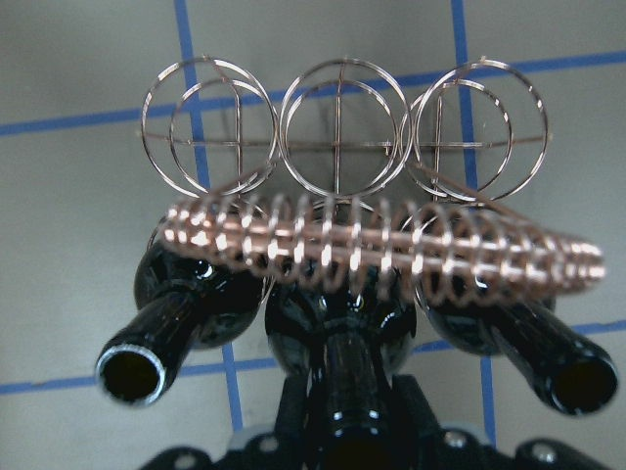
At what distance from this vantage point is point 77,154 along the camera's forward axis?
46.4 centimetres

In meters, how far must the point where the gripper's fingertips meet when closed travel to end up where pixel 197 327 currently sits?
0.067

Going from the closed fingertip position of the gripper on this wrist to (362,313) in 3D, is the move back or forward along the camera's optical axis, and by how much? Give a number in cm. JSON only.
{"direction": "forward", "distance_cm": 2.5}

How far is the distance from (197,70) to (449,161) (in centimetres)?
26.8

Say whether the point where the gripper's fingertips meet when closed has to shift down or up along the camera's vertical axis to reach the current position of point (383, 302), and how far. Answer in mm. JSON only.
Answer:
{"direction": "up", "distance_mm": 29}

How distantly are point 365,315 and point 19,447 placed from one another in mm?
507

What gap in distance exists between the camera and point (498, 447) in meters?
0.488

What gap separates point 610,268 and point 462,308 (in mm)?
349

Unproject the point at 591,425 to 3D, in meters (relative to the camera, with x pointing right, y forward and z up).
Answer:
(0.296, 0.485, -0.204)

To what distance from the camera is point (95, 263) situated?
1.558 feet

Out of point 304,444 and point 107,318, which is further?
point 107,318

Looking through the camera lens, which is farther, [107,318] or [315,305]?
[107,318]

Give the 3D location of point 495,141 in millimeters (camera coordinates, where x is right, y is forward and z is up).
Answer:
(181, 456, 94)

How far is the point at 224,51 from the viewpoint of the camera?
451 mm

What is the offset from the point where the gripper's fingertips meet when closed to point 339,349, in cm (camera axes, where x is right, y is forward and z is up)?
(-0.3, 0.1, 1.7)

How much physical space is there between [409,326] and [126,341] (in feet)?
0.381

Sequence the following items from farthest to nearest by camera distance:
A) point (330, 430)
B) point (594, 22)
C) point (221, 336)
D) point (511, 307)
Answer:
point (594, 22)
point (221, 336)
point (511, 307)
point (330, 430)

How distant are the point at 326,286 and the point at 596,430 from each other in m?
0.455

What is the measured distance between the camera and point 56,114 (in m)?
0.460

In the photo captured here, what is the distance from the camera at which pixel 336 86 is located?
0.452 metres

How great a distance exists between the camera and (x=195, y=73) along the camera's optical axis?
1.488 feet

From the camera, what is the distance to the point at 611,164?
1.496ft

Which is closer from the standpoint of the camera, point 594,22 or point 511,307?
point 511,307

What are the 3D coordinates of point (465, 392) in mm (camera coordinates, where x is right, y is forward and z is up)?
(159, 483, -167)

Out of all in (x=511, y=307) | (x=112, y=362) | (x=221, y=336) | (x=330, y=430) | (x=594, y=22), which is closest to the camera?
(x=330, y=430)

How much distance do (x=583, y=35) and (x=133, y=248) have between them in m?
0.499

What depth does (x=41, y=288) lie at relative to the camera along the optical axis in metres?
0.478
